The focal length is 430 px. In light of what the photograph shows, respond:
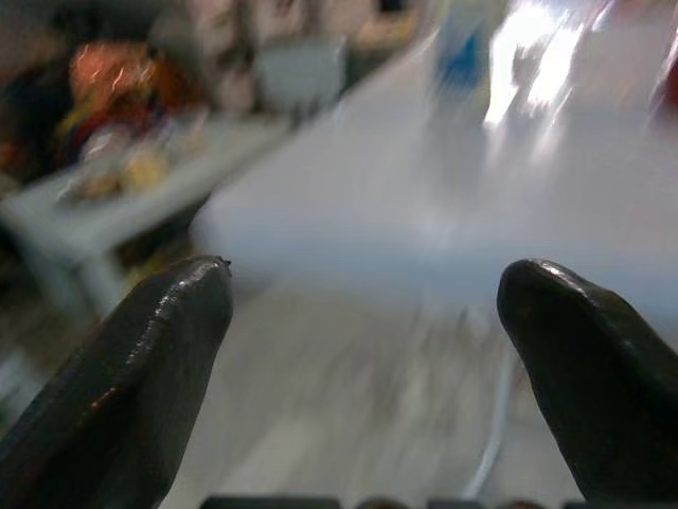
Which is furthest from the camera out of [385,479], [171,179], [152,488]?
[171,179]

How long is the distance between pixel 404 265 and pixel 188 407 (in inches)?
6.24

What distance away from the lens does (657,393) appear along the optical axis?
2.35 inches

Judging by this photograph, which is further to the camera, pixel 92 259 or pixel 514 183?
pixel 92 259

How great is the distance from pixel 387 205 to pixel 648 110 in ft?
0.698

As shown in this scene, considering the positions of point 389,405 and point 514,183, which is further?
point 389,405

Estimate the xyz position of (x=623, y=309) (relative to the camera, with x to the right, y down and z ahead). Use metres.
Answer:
(0.048, 0.009, 0.073)

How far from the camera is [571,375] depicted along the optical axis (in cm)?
7.8

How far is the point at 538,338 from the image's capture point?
8.8 cm

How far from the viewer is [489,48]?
1.091 feet

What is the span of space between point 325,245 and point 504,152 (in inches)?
5.94

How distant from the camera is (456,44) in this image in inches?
13.31

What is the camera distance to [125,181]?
1031mm

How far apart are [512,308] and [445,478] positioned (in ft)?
2.766

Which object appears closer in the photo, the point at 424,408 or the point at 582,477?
the point at 582,477

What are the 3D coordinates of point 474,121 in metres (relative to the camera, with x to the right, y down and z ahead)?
(0.109, -0.110, 0.356)

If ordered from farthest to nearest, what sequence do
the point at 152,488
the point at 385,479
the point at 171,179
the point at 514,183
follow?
the point at 171,179 → the point at 385,479 → the point at 514,183 → the point at 152,488

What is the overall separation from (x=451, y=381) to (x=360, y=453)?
0.259 metres

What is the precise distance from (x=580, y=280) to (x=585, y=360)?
1.5 centimetres

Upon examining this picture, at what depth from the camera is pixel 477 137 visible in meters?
0.331

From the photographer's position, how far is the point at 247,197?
319 millimetres

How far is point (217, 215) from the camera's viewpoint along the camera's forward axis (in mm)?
307

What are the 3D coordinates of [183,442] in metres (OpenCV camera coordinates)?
(-0.029, 0.034, 0.079)
